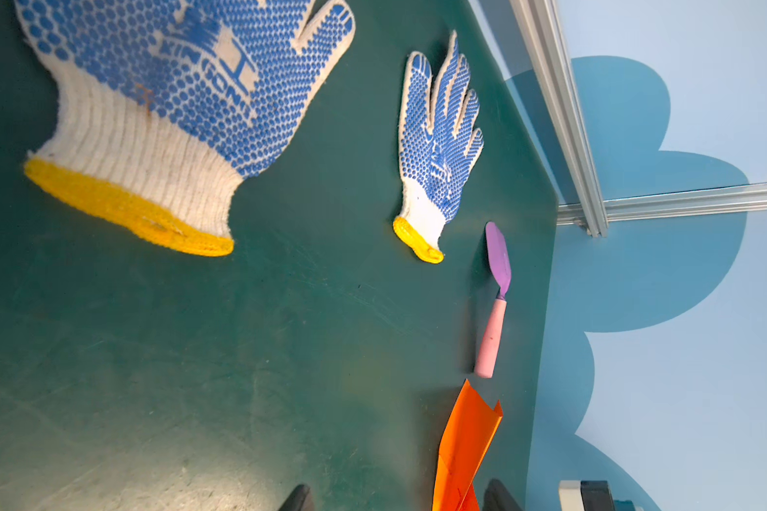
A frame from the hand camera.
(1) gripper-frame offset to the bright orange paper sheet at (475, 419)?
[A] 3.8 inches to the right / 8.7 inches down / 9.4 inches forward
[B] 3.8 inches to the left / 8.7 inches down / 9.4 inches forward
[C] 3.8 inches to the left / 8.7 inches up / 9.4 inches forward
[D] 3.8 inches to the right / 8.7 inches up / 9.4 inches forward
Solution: [A]
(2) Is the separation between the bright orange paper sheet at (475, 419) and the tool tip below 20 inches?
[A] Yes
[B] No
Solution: [A]
